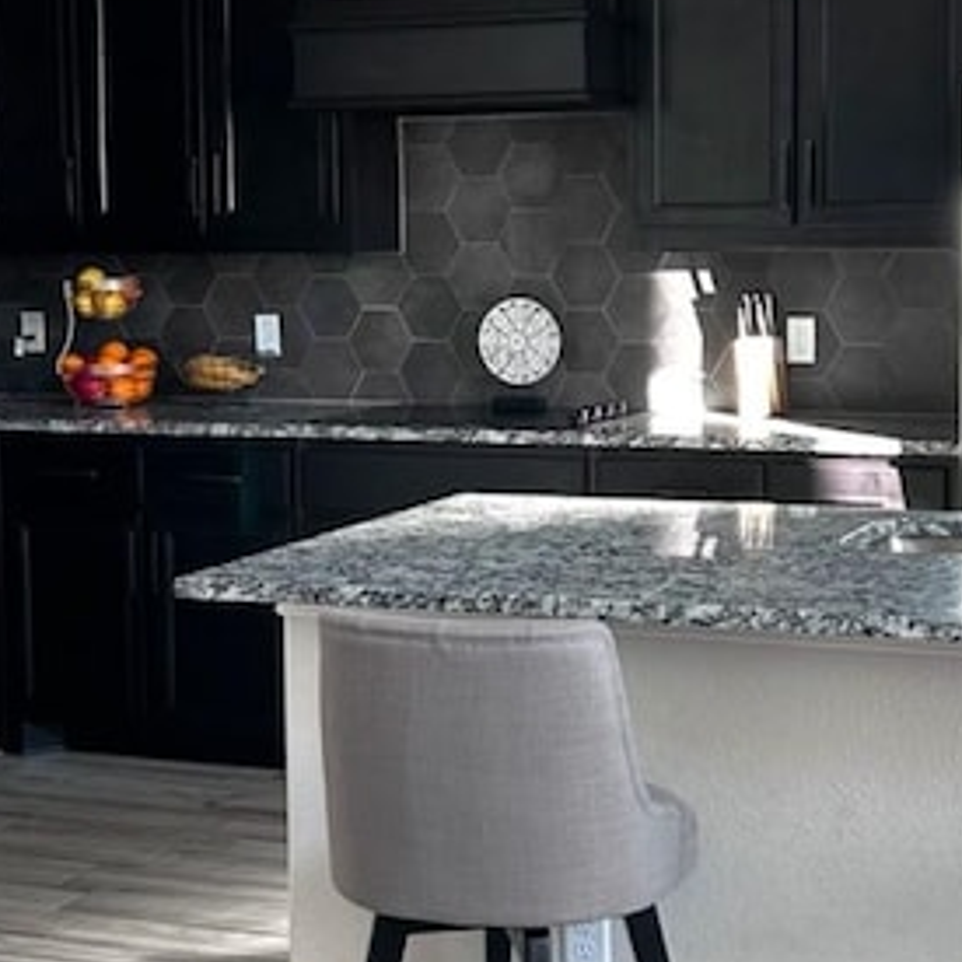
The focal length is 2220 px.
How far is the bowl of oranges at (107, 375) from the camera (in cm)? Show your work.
Edges: (58, 374), (158, 374)
Actual size ≈ 27.7 cm
Size in the image = 158 - 58 = 100 px
Distance from the camera = focal length · actual size / size in the image = 2220 · 27.7 / 100 = 614.9 cm
